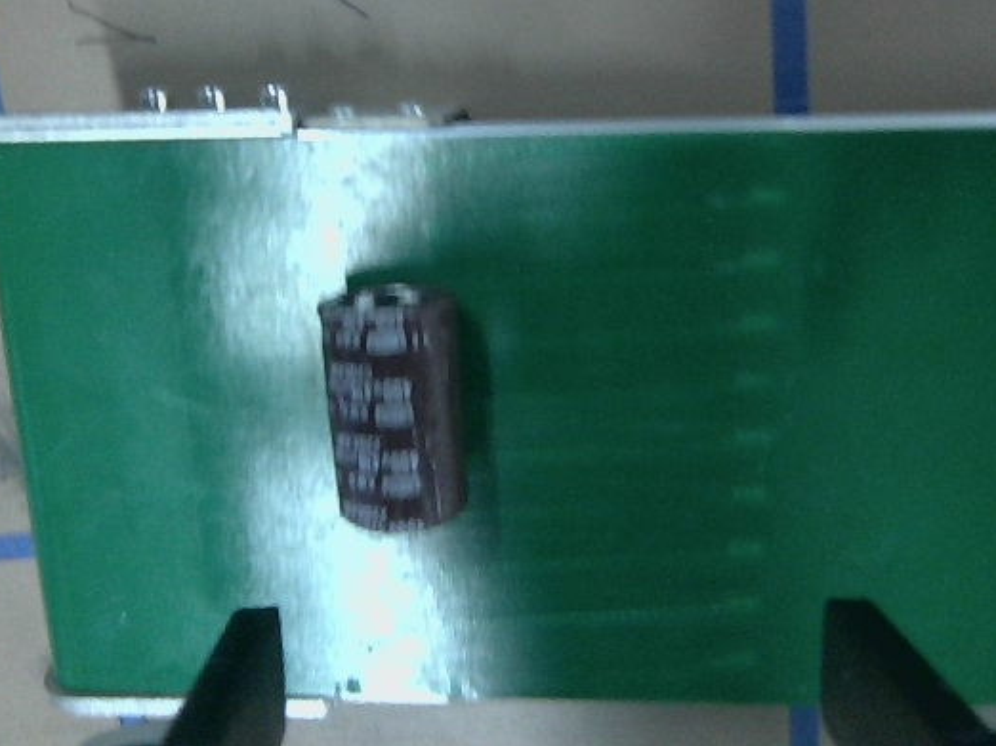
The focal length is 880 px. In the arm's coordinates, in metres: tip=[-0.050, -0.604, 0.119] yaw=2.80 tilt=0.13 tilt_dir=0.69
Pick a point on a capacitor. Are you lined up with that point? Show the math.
Capacitor: at (392, 332)
Spot straight below the gripper: (542, 485)
Offset right in the image ≈ -0.034 m
Offset up in the image ≈ 0.042 m
Image right, in the arm's axes = (cos(yaw), sin(yaw)) = (cos(2.80), sin(2.80)) = (-0.942, 0.335)
Image up, in the arm's axes = (-sin(yaw), cos(yaw)) = (-0.335, -0.942)
Move = offset right × image right + offset up × image up = -0.034 × (-0.942, 0.335) + 0.042 × (-0.335, -0.942) = (0.018, -0.051) m
New position = tip + move = (-0.050, -0.604) + (0.018, -0.051) = (-0.032, -0.655) m
Distance to move = √(0.018² + (-0.051)²) = 0.054 m
Lined up (within 0.02 m)? 0.054 ≥ 0.02, so no
